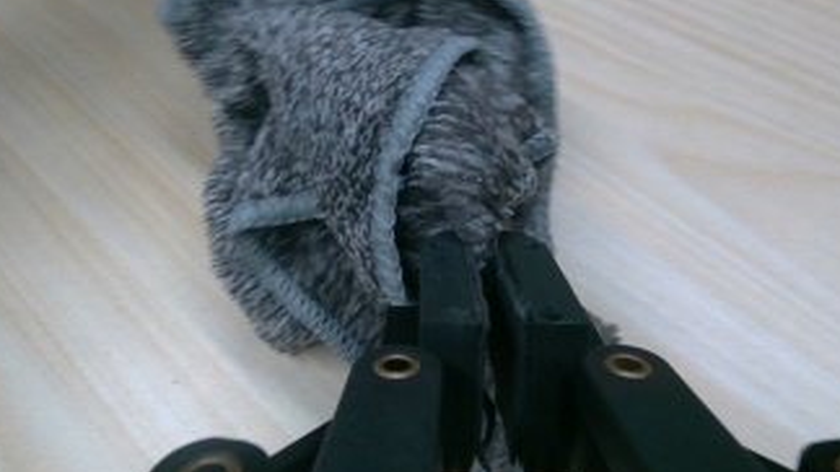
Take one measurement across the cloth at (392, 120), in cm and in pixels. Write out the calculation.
True size ≈ 8.9 cm
Endpoints: (218, 156), (553, 87)
Apparent size = sqrt((553 - 218)^2 + (156 - 87)^2) = 342 px
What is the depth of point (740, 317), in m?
0.151
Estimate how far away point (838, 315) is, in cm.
14.9
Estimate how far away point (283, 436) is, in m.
0.146
